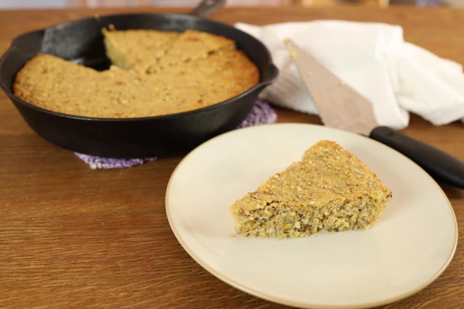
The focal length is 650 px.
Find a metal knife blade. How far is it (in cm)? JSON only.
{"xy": [333, 95], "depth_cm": 59.7}
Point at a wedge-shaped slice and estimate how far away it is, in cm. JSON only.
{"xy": [313, 197], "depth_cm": 45.5}
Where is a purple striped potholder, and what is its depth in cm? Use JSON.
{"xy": [251, 119], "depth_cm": 59.0}
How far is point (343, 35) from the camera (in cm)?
63.3
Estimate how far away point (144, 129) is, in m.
0.490
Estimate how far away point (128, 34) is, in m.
0.667
